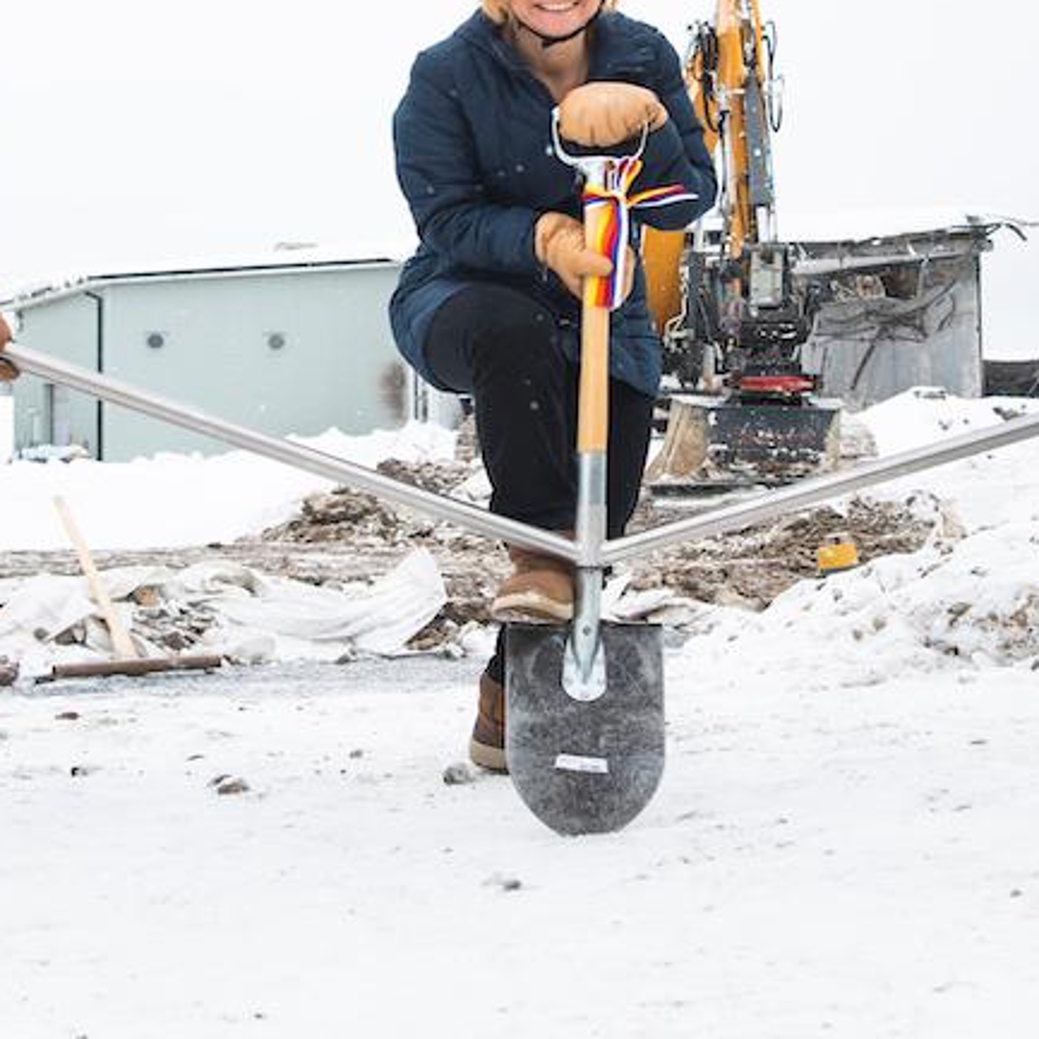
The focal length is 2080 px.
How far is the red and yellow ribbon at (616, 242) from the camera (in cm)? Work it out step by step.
Endpoints: (602, 155), (616, 310)
Actual size ≈ 24.9 cm
Size in the image = sqrt((616 - 602)^2 + (310 - 155)^2) = 156 px
Distance from the camera = focal length * actual size / size in the image = 2080 * 24.9 / 156 = 332.0 cm
